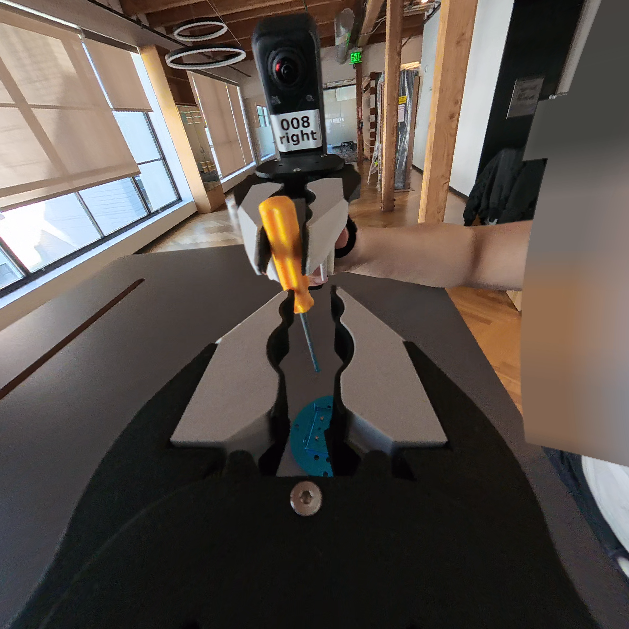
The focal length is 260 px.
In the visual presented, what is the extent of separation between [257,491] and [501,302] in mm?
2710

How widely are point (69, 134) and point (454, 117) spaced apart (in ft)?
14.740

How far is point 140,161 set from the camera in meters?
4.834

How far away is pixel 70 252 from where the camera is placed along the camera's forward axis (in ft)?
11.593

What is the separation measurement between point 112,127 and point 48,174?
1438 millimetres

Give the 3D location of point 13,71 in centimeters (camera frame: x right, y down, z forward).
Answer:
(-322.5, -261.0, 283.1)

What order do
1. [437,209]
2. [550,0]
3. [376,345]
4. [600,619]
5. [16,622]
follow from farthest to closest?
[550,0], [437,209], [600,619], [376,345], [16,622]

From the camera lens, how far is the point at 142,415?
0.070m

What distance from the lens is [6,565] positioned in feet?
0.626

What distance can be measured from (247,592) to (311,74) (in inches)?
10.37

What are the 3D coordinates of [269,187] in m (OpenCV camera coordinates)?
(-0.033, -0.094, 0.194)

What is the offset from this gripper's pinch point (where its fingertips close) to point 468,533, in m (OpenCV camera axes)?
(0.027, 0.052, -0.107)

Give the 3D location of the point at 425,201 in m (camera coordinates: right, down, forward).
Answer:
(0.979, -0.996, 2.329)

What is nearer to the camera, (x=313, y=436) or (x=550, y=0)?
(x=313, y=436)

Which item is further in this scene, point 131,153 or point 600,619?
point 131,153

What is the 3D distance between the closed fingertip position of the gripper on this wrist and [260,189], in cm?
9.5

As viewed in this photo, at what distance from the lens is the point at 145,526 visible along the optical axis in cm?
4.7

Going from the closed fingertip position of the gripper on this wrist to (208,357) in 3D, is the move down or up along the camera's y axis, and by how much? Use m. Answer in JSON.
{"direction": "down", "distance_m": 0.029}

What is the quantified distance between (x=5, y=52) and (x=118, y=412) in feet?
15.826

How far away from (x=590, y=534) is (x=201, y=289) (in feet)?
1.808

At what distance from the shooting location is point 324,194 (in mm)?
174

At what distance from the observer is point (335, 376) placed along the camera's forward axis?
29.4cm

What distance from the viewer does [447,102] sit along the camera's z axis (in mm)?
1894

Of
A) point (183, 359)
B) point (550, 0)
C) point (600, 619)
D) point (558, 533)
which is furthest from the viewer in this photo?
point (550, 0)

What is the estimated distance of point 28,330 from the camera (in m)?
0.464

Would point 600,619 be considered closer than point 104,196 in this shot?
Yes

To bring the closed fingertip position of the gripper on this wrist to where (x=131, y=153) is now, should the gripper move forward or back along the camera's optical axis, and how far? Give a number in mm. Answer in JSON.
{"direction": "forward", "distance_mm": 4180}
